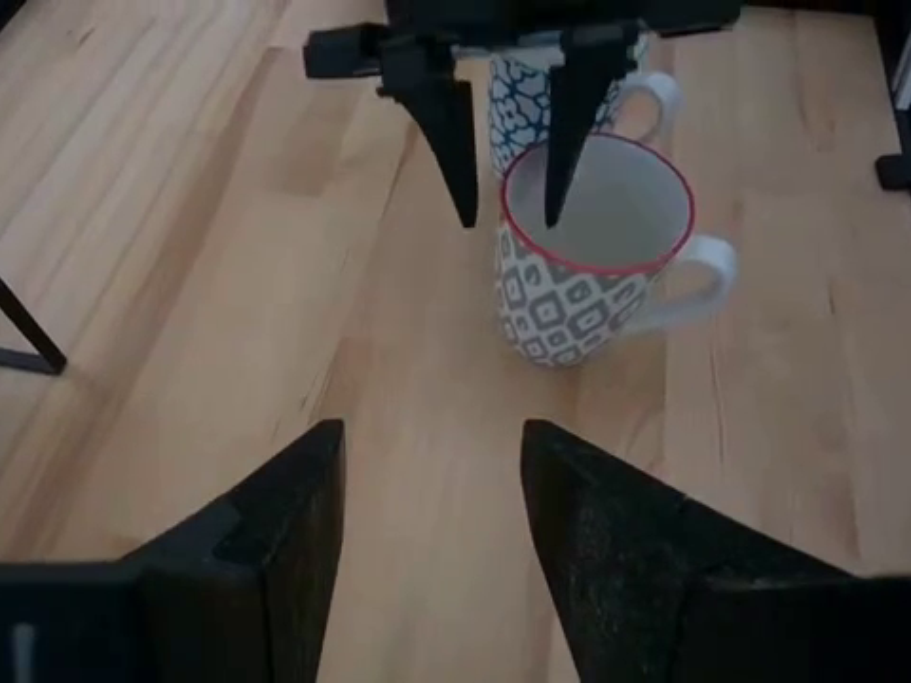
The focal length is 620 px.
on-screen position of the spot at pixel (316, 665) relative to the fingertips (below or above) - Below.
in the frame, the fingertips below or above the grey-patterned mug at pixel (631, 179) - Below.
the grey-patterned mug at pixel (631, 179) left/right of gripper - Right.
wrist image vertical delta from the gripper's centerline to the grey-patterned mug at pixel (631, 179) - Up by 3.1 cm.
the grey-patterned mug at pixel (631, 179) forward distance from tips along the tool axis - 20.9 cm.
